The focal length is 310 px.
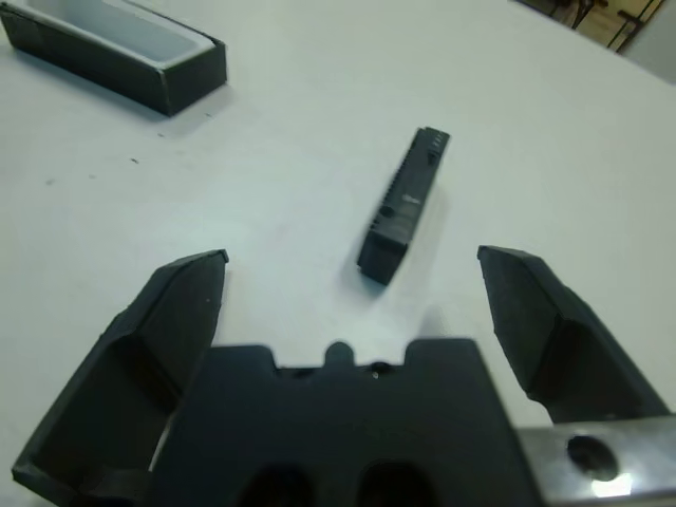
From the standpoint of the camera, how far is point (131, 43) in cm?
14.4

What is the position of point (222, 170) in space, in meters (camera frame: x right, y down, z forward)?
(-0.059, -0.047, 0.146)

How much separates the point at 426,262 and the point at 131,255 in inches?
4.70

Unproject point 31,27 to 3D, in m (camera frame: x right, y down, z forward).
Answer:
(-0.159, -0.122, 0.145)

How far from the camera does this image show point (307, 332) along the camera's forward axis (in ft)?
0.378

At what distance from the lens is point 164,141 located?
147 millimetres

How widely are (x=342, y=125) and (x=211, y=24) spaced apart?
0.120 metres

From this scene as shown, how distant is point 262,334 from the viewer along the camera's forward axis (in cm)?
11.2

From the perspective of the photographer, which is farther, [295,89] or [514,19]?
[514,19]

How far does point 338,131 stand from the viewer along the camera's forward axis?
7.06 inches

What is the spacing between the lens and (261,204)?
0.462ft

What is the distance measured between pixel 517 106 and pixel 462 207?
136 mm

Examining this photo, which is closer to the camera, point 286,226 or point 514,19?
point 286,226

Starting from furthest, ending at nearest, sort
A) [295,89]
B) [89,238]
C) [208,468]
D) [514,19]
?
[514,19] → [295,89] → [89,238] → [208,468]

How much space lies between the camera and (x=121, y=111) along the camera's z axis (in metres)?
0.151

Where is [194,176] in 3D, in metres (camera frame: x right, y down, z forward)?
(-0.069, -0.042, 0.141)

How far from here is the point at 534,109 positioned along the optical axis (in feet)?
0.804

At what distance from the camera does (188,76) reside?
154 millimetres

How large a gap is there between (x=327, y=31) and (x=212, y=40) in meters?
0.113

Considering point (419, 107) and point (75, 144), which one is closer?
point (75, 144)

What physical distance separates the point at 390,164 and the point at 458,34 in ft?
0.696

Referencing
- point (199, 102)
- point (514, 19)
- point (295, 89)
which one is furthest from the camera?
point (514, 19)

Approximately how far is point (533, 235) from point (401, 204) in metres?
0.093
